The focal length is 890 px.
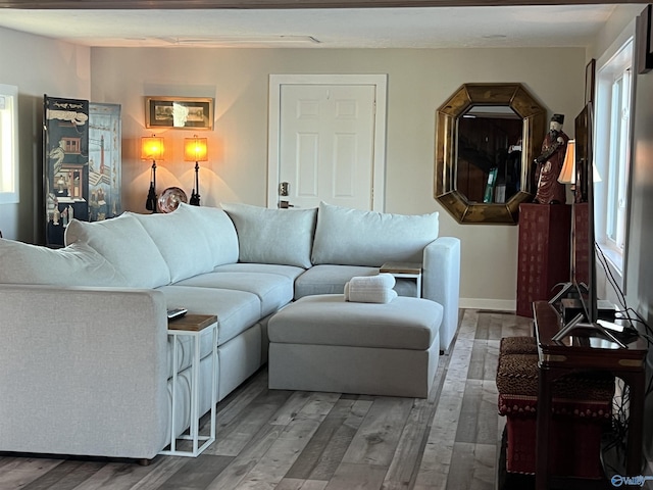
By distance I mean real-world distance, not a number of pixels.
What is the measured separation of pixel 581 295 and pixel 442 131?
455cm

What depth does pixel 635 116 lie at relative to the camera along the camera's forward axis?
4258 mm

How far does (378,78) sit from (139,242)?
3.79m

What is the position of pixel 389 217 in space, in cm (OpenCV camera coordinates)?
(46, -20, 654)

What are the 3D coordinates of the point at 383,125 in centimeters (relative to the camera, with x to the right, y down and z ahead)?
(51, -108, 806)

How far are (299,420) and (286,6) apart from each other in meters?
1.94

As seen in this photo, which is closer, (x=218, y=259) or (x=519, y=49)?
(x=218, y=259)

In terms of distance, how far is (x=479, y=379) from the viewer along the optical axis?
16.8 feet

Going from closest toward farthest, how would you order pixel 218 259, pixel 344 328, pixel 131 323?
pixel 131 323 → pixel 344 328 → pixel 218 259

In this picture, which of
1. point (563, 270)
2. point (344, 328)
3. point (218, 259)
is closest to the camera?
point (344, 328)

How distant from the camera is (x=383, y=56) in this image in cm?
802

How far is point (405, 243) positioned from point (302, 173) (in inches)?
85.0

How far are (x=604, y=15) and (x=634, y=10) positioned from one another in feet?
4.28

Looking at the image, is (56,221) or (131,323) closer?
(131,323)

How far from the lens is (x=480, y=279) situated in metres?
8.00

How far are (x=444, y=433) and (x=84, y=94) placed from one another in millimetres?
5703

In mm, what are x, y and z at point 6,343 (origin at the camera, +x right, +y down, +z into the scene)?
(-1235, 380, 3445)

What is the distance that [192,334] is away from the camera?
3.55 m

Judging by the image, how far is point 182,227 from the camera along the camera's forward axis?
568 centimetres

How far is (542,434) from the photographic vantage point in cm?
306

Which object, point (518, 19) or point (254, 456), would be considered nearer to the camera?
point (254, 456)

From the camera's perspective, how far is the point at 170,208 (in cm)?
827

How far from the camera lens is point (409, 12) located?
6098 millimetres
